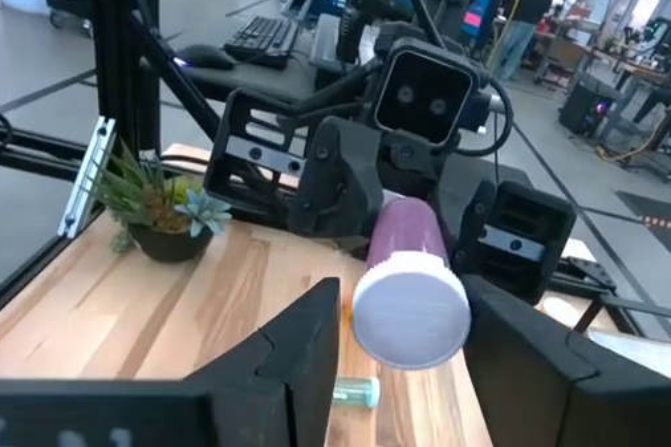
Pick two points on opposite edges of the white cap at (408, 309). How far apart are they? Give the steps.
Actual size: about 2.5 cm
Edge pixels: (353, 309), (468, 309)
Size in the image = 468 - 353 = 115 px
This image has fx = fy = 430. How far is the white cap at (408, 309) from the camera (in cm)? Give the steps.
Depth = focal length * actual size / size in the image = 430 * 2.5 / 115 = 9.3 cm
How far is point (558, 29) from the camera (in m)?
4.761
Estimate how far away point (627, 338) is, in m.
0.350
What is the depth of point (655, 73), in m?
4.176
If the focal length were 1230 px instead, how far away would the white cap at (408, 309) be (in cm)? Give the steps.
Depth = focal length * actual size / size in the image = 1230 * 2.5 / 115 = 26.7 cm
